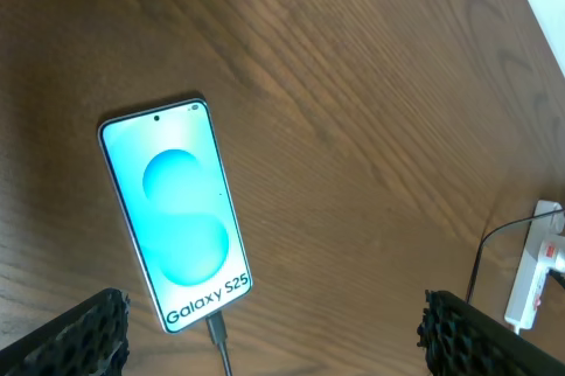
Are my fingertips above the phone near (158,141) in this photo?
No
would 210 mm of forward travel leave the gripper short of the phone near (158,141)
No
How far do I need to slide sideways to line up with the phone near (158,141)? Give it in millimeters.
Left: 70 mm
